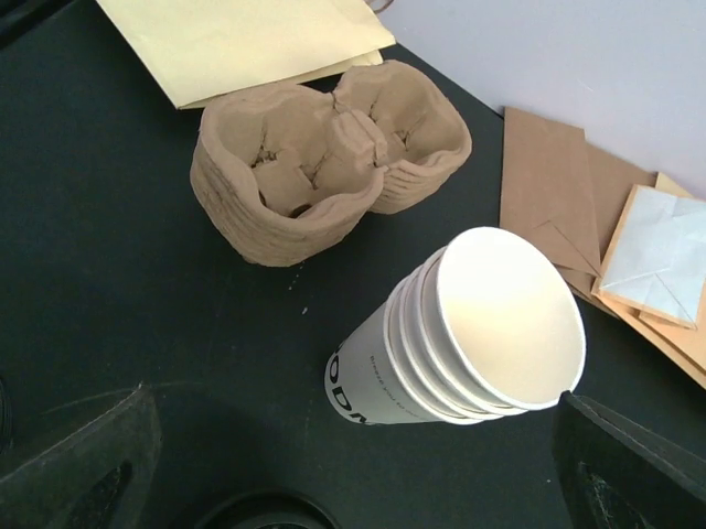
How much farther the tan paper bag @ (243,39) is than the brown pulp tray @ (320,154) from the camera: 77 mm.
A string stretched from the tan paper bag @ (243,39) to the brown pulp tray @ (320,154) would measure 165 mm.
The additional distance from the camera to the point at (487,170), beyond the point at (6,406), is 294 mm.
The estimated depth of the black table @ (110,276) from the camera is 280 mm.
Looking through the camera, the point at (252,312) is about 313 mm away.
